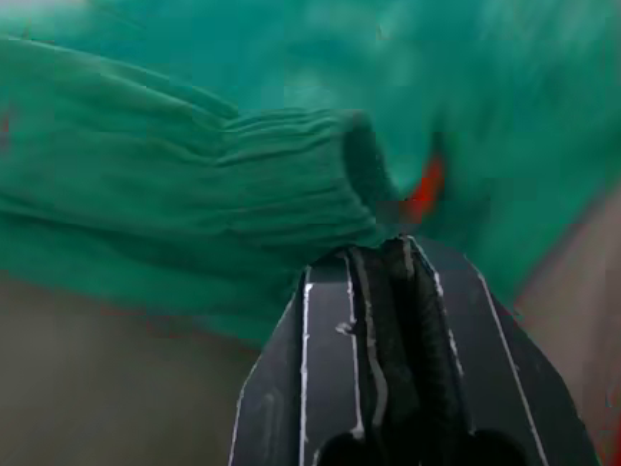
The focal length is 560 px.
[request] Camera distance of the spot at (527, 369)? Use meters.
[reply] ~0.062 m
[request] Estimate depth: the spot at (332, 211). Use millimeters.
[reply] ~94 mm
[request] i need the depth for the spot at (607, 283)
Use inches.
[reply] ~5.6 in
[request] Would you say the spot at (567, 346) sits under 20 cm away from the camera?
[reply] Yes
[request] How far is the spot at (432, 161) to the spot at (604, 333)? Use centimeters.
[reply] ~6.4 cm
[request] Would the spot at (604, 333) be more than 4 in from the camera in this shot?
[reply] Yes
